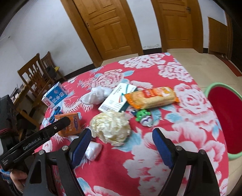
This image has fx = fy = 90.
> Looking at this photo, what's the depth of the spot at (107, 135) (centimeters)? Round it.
Roughly 13 centimeters
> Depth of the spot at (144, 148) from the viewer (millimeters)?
Roughly 137 millimeters
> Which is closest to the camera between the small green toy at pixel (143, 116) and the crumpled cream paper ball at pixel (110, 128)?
The crumpled cream paper ball
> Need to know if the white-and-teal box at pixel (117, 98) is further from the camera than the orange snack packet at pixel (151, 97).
Yep
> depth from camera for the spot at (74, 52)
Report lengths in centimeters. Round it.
Roughly 147 centimeters
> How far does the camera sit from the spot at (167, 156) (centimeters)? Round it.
Roughly 7 centimeters
